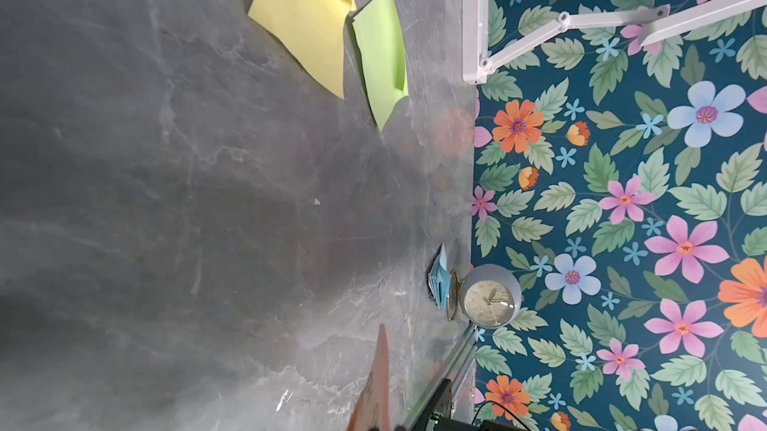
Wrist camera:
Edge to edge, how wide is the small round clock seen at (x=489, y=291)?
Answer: approximately 8.7cm
